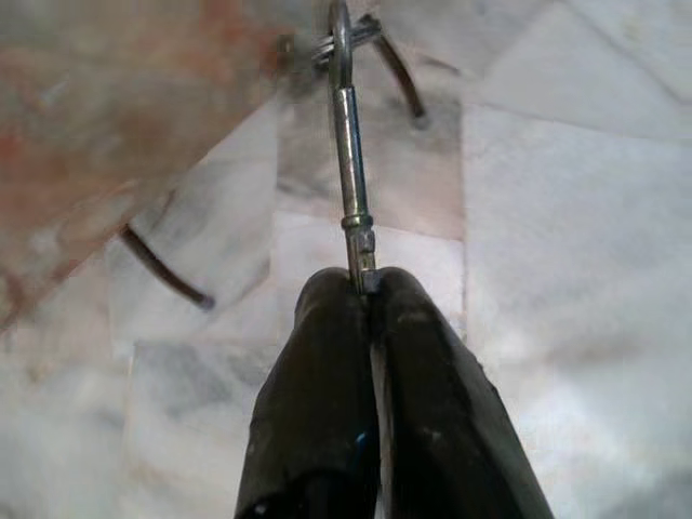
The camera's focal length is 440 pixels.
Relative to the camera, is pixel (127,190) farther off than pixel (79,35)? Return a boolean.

True

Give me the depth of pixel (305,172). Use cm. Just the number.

77.2

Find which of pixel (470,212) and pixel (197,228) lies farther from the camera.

pixel (197,228)

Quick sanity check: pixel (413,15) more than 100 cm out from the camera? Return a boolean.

False

